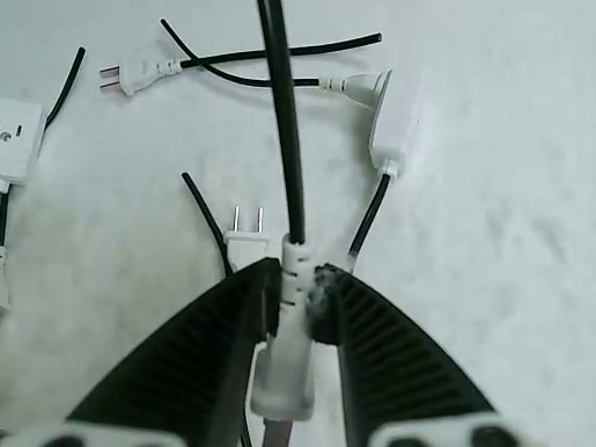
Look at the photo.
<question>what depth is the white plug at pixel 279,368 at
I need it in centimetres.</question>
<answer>13.4 centimetres, roughly.</answer>
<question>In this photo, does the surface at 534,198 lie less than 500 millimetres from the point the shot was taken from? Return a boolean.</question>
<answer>true</answer>
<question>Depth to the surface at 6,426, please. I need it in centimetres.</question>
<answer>Somewhere near 27.1 centimetres.</answer>
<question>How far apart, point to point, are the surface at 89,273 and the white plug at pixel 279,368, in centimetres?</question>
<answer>Around 19.6 centimetres.</answer>
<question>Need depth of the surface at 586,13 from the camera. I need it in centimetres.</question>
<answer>Somewhere near 29.3 centimetres.</answer>
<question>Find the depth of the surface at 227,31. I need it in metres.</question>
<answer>0.345 metres or so.</answer>
